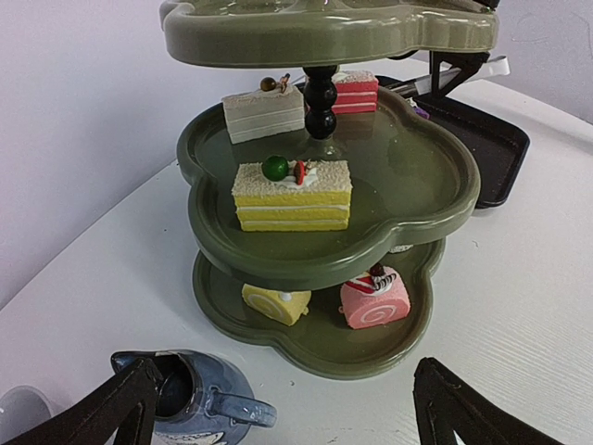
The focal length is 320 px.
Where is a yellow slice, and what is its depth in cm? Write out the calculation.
Location: (292, 195)
Edges: (233, 196), (350, 196)
Apparent size = 350 − 233 = 117 px
Real size ≈ 6.5 cm
Distance from the camera = focal length × real size / apparent size = 320 × 6.5 / 117 = 17.8 cm
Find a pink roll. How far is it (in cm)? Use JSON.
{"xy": [375, 297], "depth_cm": 24.6}
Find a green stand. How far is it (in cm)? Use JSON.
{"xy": [278, 264], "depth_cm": 16.6}
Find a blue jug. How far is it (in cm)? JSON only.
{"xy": [199, 403], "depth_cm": 17.7}
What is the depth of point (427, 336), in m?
0.264
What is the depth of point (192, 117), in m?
0.520
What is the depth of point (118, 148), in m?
0.433
